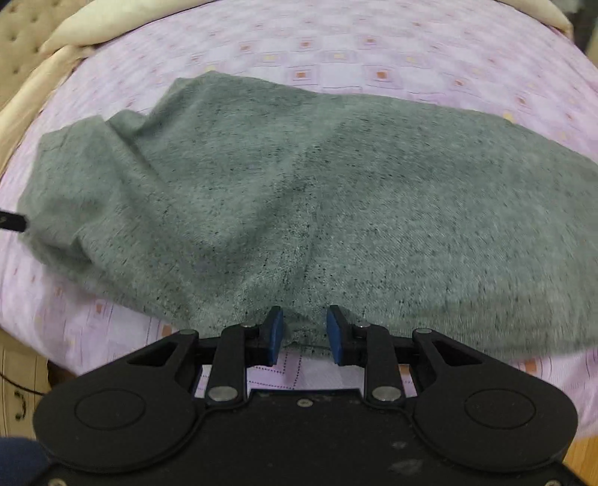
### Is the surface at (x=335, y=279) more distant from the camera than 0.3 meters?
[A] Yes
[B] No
B

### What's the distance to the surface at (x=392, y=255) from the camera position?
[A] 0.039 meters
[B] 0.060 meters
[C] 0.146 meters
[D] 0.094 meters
C

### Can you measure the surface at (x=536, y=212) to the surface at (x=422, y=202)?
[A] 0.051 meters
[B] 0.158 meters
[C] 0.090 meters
C

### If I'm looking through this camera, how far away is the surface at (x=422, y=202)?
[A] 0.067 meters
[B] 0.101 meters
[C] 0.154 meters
C

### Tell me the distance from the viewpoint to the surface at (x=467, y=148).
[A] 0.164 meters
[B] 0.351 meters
A

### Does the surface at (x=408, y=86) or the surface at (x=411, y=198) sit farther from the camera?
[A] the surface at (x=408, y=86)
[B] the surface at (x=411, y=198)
A

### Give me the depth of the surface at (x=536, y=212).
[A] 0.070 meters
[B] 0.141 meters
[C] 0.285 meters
B

